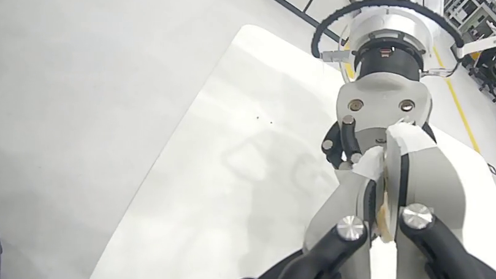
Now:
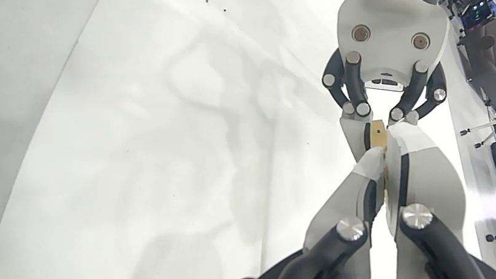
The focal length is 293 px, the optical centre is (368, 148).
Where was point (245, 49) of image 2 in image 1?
[288, 147]
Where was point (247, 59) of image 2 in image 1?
[289, 155]
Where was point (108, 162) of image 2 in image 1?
[178, 237]
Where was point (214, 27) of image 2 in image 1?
[264, 133]
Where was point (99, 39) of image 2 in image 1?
[181, 149]
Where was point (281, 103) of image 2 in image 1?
[317, 188]
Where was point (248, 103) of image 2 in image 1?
[289, 189]
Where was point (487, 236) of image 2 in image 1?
out of view
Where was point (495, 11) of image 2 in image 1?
out of view
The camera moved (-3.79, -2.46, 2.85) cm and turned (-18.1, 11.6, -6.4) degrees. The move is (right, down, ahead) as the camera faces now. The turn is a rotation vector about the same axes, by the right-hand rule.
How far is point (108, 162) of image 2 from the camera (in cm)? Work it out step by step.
Match in image 1: (178, 237)
Lens distortion: too large to triangulate
Estimated depth ≈ 16.8 cm
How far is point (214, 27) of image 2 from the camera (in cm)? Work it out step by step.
Match in image 1: (264, 133)
Lens distortion: too large to triangulate
Estimated depth ≈ 25.4 cm
